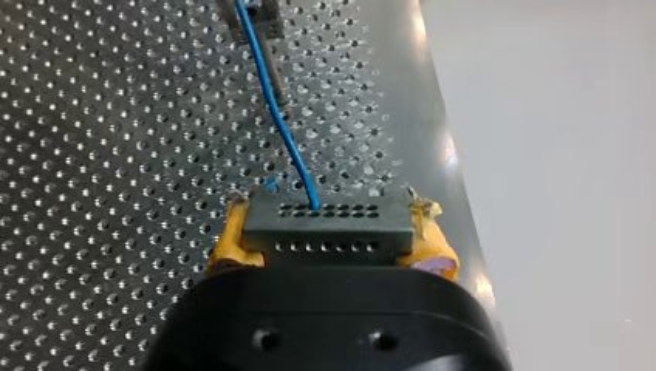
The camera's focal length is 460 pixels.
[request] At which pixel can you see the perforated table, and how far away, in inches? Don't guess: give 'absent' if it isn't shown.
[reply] [116, 155], 16 inches
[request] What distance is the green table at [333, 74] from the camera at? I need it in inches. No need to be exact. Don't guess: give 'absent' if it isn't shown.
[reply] absent
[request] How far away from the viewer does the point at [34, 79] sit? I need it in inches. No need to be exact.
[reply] 17
